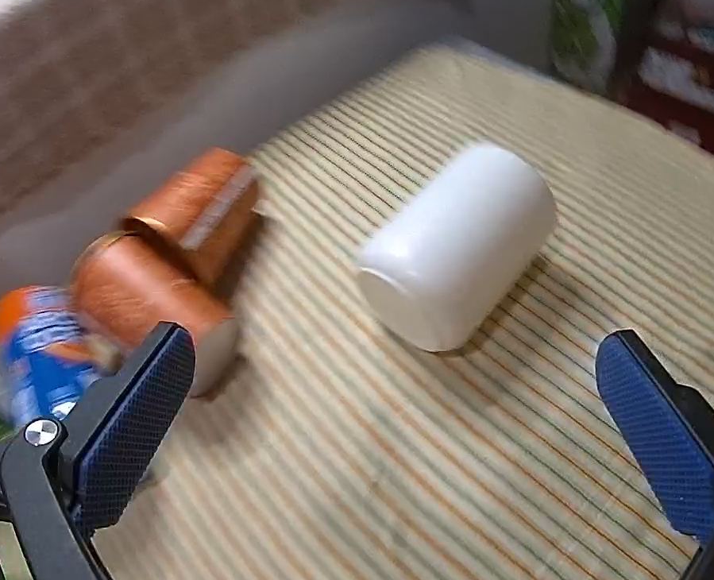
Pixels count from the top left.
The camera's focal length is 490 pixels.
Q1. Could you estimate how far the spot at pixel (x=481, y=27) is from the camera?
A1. approximately 55 centimeters

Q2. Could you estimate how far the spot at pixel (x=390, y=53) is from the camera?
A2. approximately 47 centimeters

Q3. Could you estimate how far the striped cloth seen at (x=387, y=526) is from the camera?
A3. approximately 22 centimeters

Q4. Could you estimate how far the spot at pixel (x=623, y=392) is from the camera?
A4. approximately 9 centimeters

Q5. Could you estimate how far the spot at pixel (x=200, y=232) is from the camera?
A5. approximately 28 centimeters

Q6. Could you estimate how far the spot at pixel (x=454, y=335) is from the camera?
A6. approximately 23 centimeters

